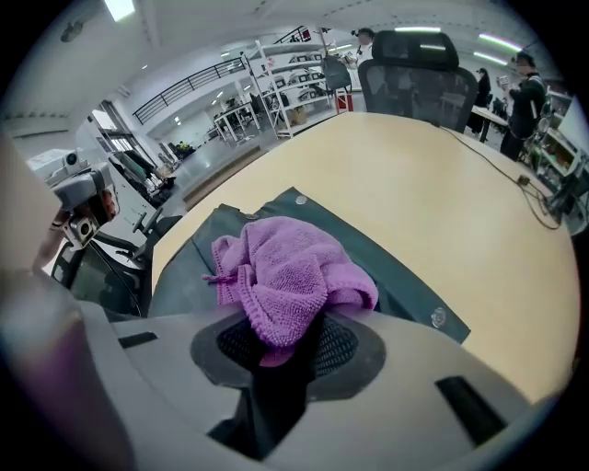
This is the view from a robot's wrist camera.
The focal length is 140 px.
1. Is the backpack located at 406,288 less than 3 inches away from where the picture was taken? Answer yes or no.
No.
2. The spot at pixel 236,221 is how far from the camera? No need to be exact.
7 inches.
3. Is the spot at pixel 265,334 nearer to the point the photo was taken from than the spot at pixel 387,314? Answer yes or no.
Yes.
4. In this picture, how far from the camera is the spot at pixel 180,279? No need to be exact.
5 inches.
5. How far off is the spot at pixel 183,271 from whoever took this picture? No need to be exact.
5 inches.
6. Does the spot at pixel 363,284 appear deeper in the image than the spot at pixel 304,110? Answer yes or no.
No.
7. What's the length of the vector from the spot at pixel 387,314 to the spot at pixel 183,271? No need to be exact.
8 inches.
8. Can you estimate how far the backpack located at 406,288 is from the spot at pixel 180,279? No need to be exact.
9 inches.
